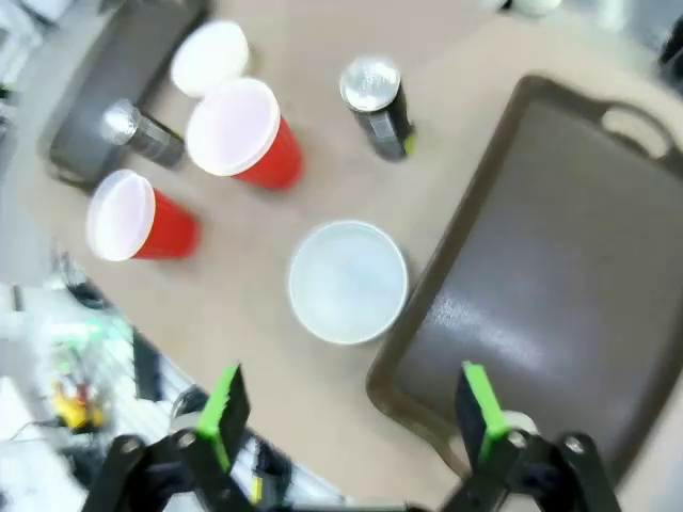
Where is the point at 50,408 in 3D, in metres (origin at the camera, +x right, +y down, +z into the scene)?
(-0.745, 0.361, 0.724)

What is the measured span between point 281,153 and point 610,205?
1.096 feet

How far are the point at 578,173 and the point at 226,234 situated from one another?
0.401m

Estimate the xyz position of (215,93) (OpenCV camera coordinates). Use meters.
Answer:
(-0.130, -0.170, 0.343)

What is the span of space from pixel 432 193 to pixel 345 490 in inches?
12.91

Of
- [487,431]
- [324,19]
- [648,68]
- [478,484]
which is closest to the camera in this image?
[478,484]

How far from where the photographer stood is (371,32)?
430 mm

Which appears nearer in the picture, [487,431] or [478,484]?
[478,484]

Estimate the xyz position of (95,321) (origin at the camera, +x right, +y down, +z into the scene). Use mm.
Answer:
(-532, 120, 697)

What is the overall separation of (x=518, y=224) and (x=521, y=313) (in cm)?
8.6

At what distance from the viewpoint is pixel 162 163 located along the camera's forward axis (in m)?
0.467

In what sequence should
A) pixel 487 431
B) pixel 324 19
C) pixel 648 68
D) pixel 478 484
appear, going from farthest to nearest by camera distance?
1. pixel 324 19
2. pixel 648 68
3. pixel 487 431
4. pixel 478 484

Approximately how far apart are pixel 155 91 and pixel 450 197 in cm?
48.0

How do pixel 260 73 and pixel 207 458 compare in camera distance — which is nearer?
pixel 207 458

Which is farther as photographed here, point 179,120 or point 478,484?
point 179,120

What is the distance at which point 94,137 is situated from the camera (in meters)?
0.557

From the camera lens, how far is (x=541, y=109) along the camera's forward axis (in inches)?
14.13

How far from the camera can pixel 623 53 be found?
0.335 m

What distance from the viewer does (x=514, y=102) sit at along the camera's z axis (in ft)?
1.141

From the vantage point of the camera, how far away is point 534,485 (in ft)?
0.278

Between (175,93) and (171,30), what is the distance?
0.160 metres

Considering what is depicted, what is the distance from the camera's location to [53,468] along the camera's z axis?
0.648 metres

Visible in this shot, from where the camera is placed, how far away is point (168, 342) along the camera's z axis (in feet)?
1.518
